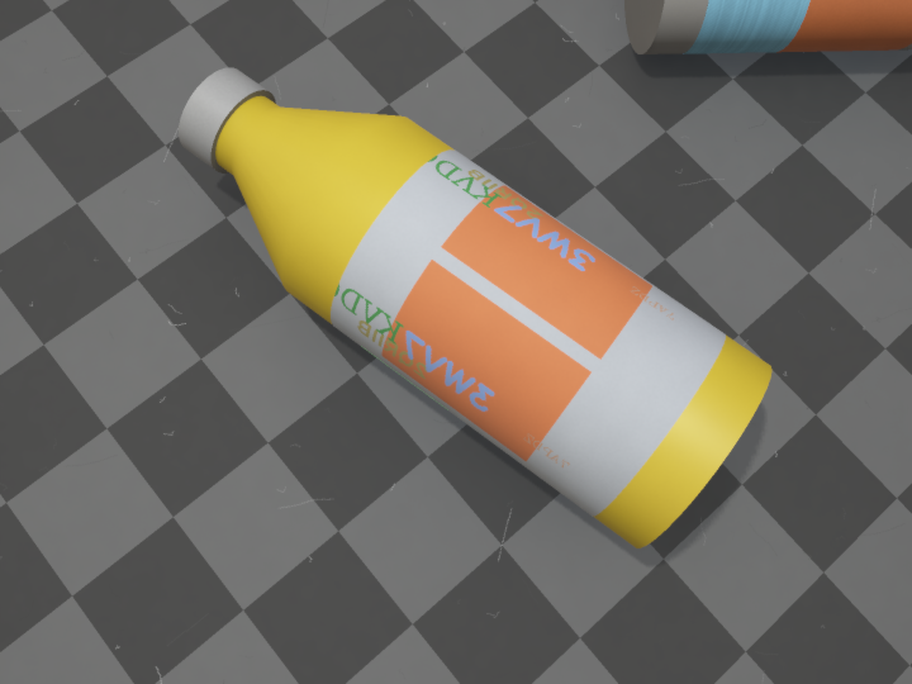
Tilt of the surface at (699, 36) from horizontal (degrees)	89 degrees
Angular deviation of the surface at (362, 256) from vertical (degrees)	55 degrees
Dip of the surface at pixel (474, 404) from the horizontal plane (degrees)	69 degrees
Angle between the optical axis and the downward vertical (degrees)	18 degrees
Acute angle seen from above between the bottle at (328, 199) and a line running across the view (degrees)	36 degrees
